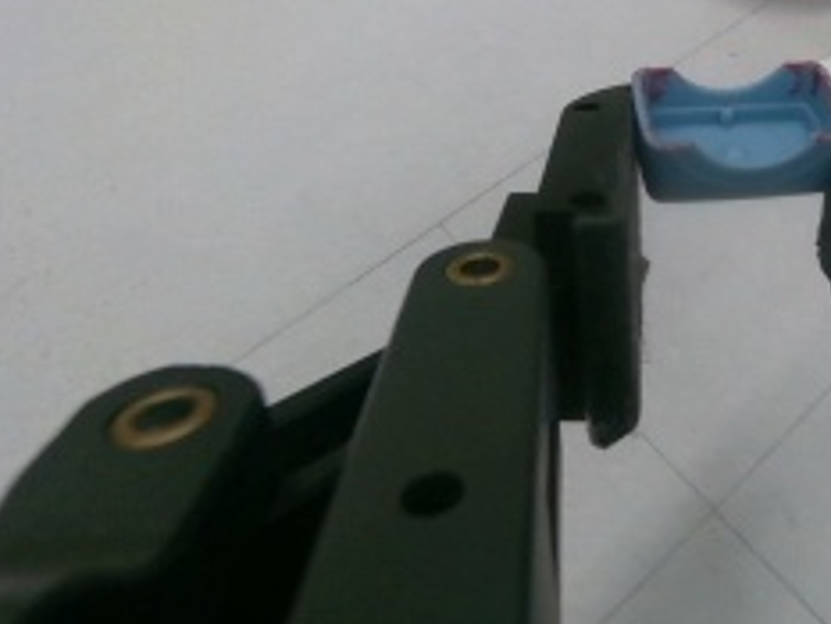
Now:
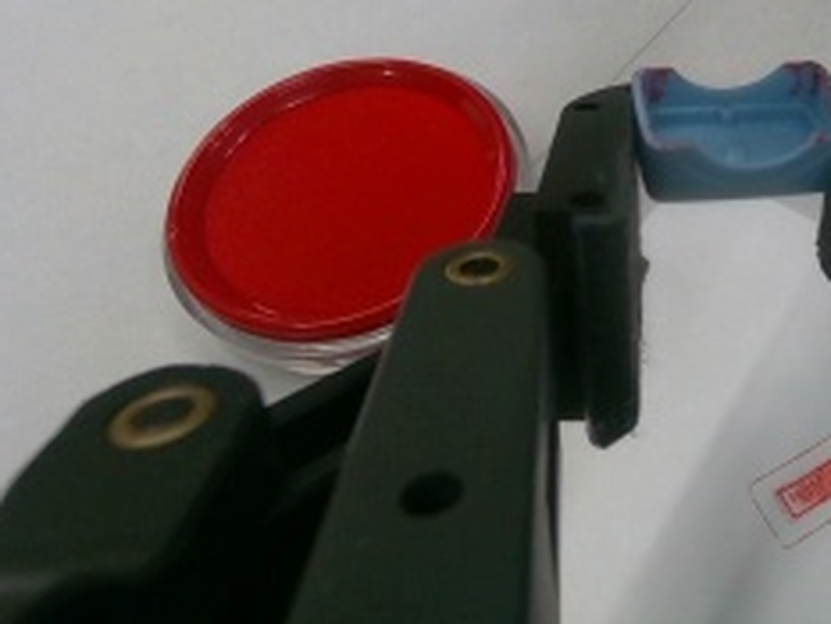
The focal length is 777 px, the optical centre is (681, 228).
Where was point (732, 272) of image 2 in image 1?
out of view
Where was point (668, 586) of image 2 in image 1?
out of view
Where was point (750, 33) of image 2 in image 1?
out of view
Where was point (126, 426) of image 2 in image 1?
on the gripper
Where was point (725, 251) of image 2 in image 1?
out of view
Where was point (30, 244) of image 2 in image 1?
out of view
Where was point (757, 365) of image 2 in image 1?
out of view
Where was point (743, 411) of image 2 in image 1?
out of view
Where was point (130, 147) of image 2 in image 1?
out of view
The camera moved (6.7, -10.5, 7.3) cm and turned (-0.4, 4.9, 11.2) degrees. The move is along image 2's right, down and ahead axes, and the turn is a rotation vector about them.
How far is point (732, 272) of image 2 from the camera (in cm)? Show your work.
Same point in image 1: out of view, so can't triangulate
Estimated depth ~ 17.6 cm
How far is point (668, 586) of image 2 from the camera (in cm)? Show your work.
Same point in image 1: out of view, so can't triangulate
Estimated depth ~ 13.9 cm
